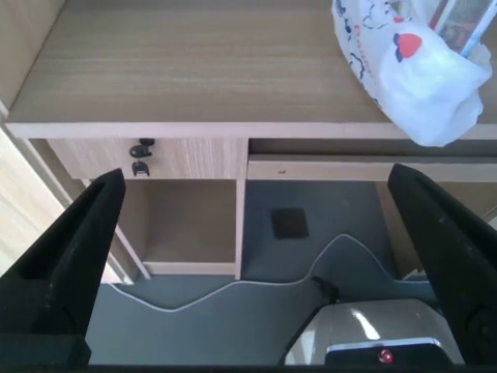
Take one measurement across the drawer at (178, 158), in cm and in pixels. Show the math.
Real size: about 28.3 cm
Edge pixels: (59, 158), (245, 158)
Size in pixels = 245 - 59 = 186 px
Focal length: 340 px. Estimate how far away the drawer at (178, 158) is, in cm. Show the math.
Distance from the camera = focal length * real size / size in pixels = 340 * 28.3 / 186 = 51.7 cm
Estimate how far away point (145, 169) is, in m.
0.501
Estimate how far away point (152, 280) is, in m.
1.042
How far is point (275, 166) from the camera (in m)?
0.533
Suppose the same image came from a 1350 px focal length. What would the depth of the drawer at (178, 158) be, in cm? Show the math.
Distance from the camera = focal length * real size / size in pixels = 1350 * 28.3 / 186 = 205.4 cm
